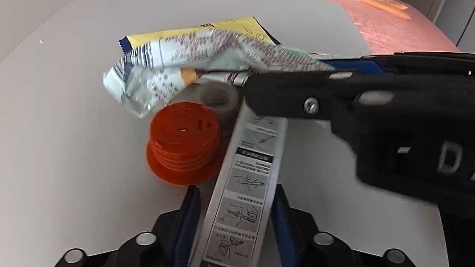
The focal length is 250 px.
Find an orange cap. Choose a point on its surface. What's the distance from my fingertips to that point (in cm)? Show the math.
Where the fingertips would meet: at (236, 202), depth ≈ 13.1 cm
Orange cap: at (186, 150), depth ≈ 11.1 cm
Forward = object depth − fingertip depth = 11.1 − 13.1 = -2.0 cm
Right of the fingertips ≈ -2.3 cm
Down from the fingertips ≈ -3.0 cm
Straight-line distance = √(forward² + right² + down²) = √((-2.0)² + (-2.3)² + (-3.0)²) = 4.3 cm
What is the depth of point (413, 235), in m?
0.121
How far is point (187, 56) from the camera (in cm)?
10.6
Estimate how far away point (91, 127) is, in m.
0.153
